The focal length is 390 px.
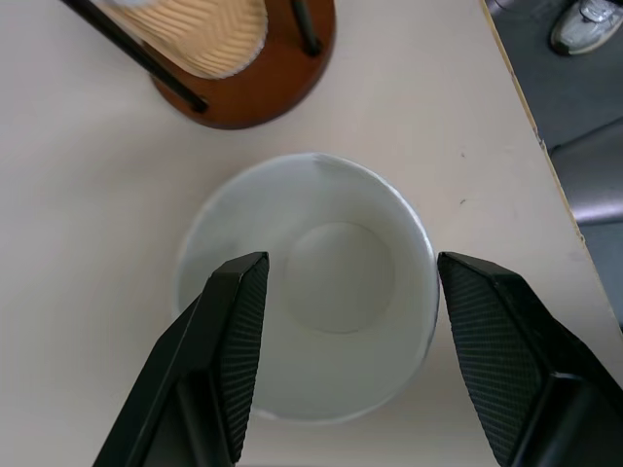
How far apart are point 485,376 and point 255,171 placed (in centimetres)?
7.7

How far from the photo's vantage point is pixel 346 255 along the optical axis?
0.183 meters

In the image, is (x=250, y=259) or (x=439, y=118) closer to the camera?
(x=250, y=259)

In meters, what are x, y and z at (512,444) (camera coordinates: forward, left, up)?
(0.068, -0.036, -0.038)

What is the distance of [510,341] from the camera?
68 millimetres

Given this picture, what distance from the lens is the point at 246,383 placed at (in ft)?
0.252

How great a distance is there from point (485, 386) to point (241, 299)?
0.173 feet

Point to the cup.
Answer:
(312, 291)

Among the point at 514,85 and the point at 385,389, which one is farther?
the point at 514,85

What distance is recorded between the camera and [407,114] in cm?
19.3

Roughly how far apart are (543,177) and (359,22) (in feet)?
0.399

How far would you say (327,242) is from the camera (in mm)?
185

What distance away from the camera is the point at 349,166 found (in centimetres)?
10.2

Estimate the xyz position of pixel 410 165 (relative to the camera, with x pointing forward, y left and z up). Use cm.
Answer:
(19.2, -4.9, 3.5)

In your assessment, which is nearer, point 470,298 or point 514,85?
point 470,298

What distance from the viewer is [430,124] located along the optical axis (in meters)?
0.191

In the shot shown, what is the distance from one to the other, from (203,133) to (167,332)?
163mm

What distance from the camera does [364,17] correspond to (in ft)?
0.652
